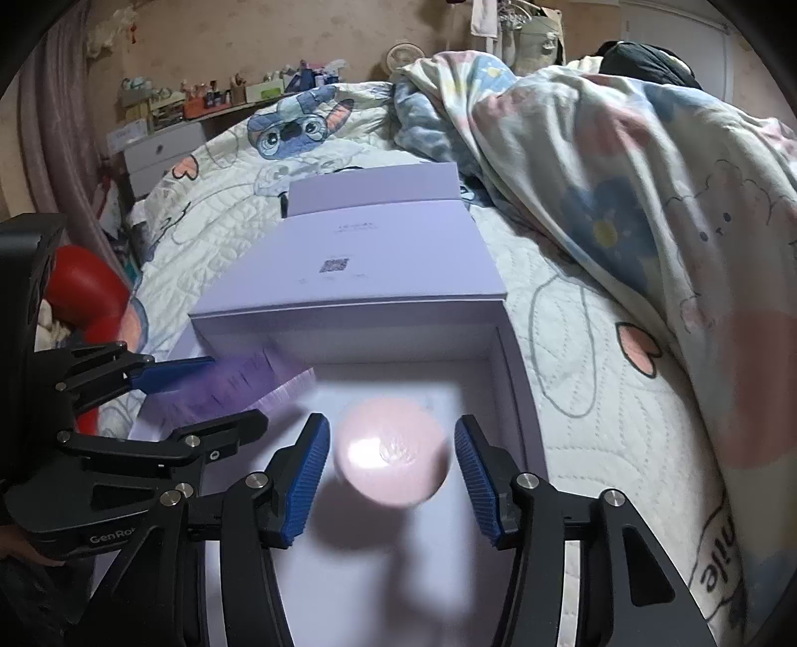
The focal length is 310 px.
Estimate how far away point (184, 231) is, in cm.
34.5
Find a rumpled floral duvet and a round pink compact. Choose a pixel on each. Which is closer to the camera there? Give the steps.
Rumpled floral duvet: pixel (623, 174), depth ≈ 20.4 cm
Round pink compact: pixel (391, 459), depth ≈ 10.3 cm
Compare the depths: 10.3 < 20.4
Answer: round pink compact
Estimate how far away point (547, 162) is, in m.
0.281
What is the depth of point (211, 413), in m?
0.139
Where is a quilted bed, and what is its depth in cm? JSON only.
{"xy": [572, 349], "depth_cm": 20.3}
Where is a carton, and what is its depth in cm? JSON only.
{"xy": [365, 257], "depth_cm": 21.7}
